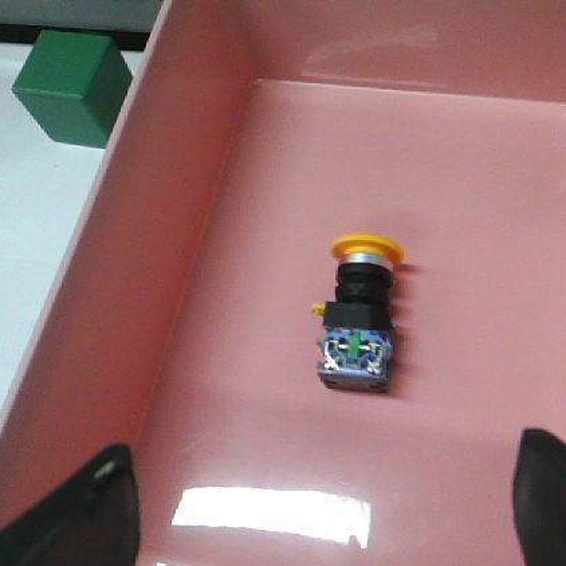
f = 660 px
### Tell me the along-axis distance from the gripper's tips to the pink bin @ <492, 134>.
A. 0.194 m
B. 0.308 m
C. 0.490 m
B

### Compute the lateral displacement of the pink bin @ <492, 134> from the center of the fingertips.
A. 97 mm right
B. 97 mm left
A

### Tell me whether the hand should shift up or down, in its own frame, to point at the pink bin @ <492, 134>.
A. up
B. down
A

